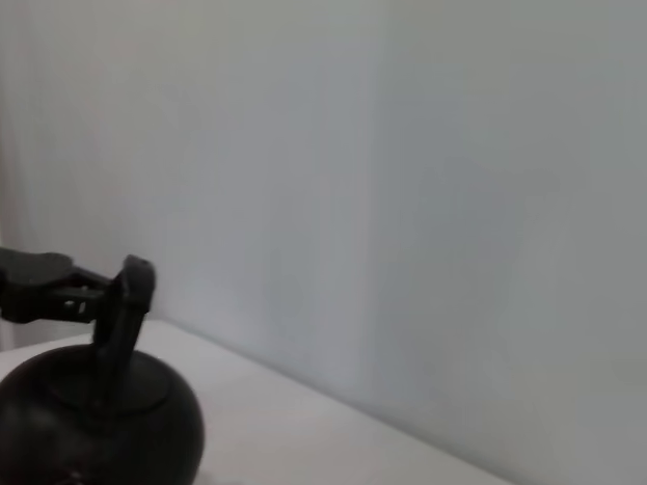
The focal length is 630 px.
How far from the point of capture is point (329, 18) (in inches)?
22.09

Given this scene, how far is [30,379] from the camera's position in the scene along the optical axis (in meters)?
0.364

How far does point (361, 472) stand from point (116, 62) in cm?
60.4

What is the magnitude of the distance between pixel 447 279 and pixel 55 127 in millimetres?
738

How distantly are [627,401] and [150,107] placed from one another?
61.8 centimetres

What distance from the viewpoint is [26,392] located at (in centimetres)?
35.7

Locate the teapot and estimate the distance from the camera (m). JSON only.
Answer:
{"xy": [90, 428], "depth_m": 0.347}

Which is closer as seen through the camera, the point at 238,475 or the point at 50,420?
the point at 50,420

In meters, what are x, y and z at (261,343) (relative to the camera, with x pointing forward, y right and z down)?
(0.705, -0.070, 0.113)

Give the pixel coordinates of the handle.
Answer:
[117,341]

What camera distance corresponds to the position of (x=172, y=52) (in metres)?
0.733

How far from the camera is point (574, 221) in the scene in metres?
0.427

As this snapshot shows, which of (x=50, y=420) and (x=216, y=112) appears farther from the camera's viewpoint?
(x=216, y=112)

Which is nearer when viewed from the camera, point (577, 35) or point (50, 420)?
point (50, 420)

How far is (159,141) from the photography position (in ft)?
2.579

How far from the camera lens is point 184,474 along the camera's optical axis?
1.220 feet

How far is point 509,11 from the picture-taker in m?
0.439

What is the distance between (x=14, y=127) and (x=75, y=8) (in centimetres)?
33.8

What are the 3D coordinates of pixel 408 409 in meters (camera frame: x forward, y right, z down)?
(0.553, 0.075, 0.147)
